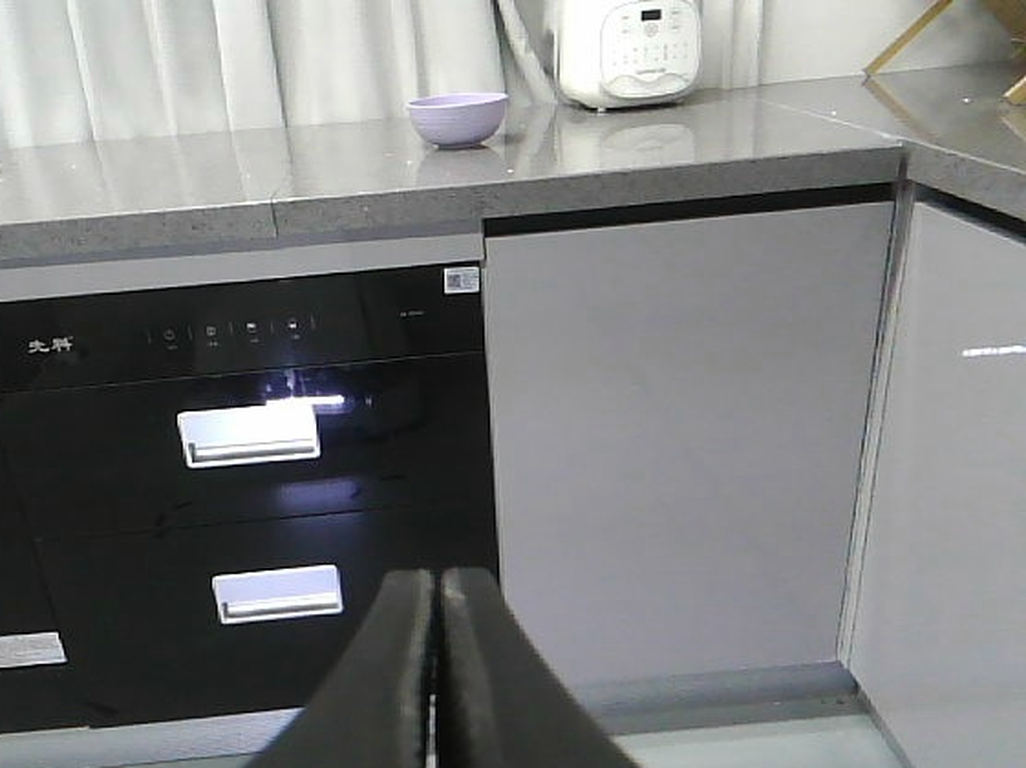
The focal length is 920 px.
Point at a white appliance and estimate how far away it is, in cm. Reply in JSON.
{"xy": [626, 53], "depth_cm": 134.7}
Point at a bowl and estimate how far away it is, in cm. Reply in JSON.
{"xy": [450, 119], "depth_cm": 116.4}
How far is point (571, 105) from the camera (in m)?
1.53
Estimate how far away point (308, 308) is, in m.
1.06
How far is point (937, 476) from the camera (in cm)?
100.8
